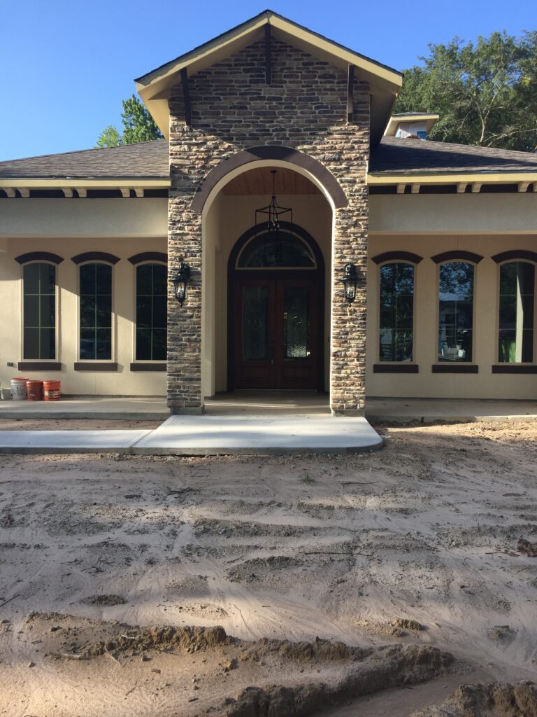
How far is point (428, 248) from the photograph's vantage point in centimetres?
1178

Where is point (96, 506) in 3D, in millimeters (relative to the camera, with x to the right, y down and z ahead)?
(-1583, 1364, 5105)

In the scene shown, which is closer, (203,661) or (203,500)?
(203,661)

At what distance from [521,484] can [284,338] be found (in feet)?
25.8

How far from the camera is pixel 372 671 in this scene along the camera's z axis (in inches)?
106

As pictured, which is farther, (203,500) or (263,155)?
(263,155)

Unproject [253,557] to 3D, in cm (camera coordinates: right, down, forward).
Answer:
(-11, 144, 403)

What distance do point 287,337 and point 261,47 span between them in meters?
6.11

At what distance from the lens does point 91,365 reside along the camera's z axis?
1201 cm

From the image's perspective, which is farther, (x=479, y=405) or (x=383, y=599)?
(x=479, y=405)

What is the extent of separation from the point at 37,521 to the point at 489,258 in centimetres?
1029

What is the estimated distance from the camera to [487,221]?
9.82 m

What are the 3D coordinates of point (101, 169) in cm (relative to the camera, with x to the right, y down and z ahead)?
(-314, -356, 1041)

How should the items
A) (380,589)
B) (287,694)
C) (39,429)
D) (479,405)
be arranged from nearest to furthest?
(287,694), (380,589), (39,429), (479,405)

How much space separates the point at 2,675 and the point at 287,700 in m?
1.37

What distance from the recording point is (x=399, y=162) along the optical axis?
10.2m

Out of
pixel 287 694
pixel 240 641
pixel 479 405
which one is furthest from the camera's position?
pixel 479 405

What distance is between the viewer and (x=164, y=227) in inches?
394

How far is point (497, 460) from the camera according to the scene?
697 cm

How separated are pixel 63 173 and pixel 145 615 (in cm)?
892

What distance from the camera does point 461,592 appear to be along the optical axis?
353cm

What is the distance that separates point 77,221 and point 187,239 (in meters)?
2.27

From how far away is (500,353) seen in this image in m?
11.9
